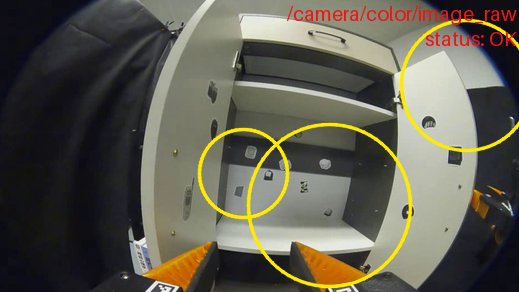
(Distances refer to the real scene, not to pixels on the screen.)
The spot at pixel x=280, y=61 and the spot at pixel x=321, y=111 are 8.9 inches apart.
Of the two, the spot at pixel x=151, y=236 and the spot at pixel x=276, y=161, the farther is the spot at pixel x=276, y=161.
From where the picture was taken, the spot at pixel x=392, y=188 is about 14.1 inches away.
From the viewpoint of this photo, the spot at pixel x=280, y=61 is 20.1 inches away.
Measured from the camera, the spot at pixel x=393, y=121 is 16.3 inches away.
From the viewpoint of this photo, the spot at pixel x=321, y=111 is 21.0 inches away.
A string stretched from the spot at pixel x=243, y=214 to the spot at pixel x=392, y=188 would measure 19.8 inches.
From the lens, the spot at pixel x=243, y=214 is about 23.6 inches away.
